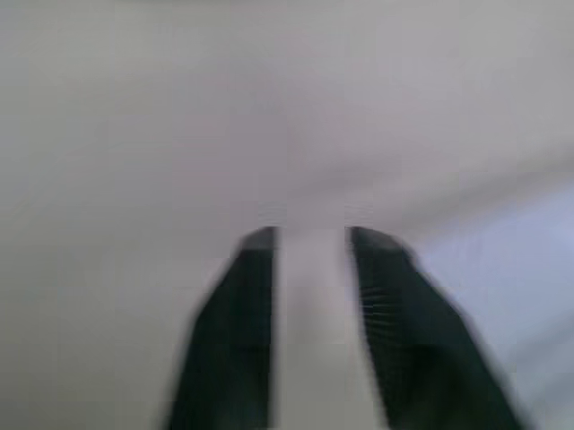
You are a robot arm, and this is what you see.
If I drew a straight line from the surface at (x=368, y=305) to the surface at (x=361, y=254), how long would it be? It comes to 1.2cm.
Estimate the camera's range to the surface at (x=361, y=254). Its depth is about 8.1cm.
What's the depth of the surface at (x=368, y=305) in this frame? Roughly 7.4cm.
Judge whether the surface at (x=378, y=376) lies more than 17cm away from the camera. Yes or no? No.
